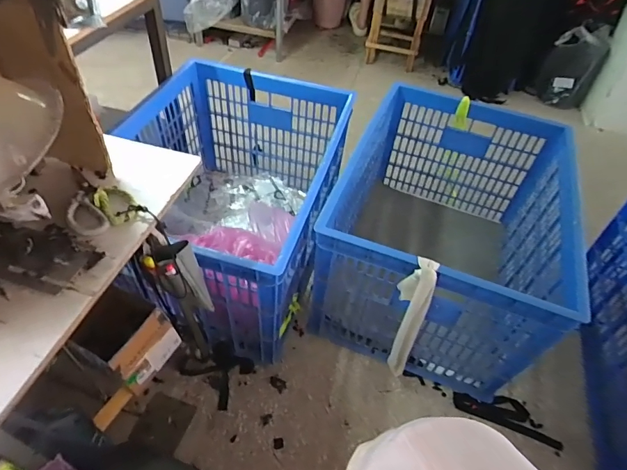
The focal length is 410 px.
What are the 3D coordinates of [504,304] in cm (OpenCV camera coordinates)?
(42.7, 15.4, 90.7)

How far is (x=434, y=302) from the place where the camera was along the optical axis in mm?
1028

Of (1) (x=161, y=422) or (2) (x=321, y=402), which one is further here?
(2) (x=321, y=402)

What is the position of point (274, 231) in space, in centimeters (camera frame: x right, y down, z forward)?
(-11.1, -0.9, 116.0)

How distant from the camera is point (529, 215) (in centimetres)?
139.9

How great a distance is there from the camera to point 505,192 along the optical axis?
1587 millimetres

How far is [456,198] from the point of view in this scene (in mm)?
1667

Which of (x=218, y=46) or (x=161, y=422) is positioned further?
(x=218, y=46)

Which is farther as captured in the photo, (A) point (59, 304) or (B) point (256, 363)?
(B) point (256, 363)

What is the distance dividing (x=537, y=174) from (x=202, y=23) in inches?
76.01

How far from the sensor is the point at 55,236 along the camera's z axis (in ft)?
2.07

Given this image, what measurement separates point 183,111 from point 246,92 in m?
0.23

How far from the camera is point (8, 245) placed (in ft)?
2.02

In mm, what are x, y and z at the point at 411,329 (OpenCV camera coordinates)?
(257, 249, 1066)

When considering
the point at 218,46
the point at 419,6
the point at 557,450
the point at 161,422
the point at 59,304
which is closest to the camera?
the point at 59,304

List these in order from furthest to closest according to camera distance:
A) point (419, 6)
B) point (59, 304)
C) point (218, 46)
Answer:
point (218, 46) → point (419, 6) → point (59, 304)

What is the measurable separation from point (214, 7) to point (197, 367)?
198.6cm

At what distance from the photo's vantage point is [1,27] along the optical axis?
0.56 meters

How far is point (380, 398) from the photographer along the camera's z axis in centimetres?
119.5

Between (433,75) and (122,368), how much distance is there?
224.1cm

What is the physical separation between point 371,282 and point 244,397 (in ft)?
1.61

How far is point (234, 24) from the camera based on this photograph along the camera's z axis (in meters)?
2.32

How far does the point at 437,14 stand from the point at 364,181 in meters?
1.68
